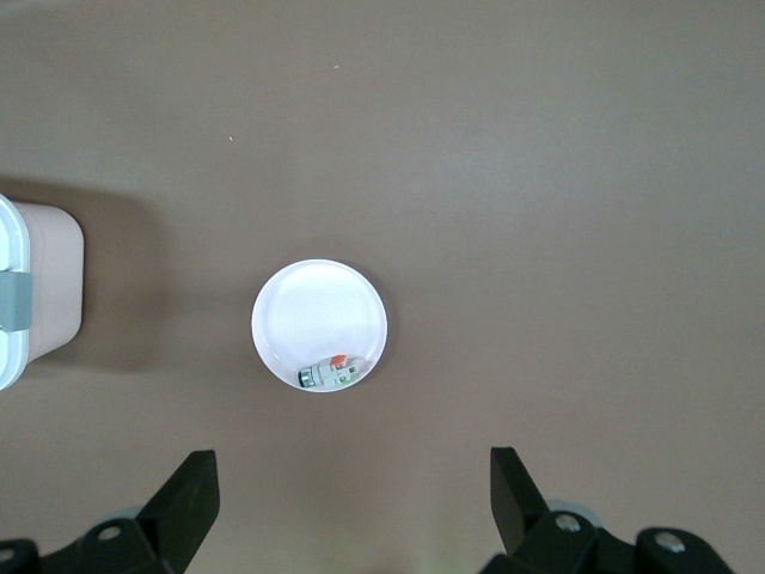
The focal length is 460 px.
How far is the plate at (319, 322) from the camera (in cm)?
62.4
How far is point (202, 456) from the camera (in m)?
0.148
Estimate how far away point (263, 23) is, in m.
0.587
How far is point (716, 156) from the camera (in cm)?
59.1
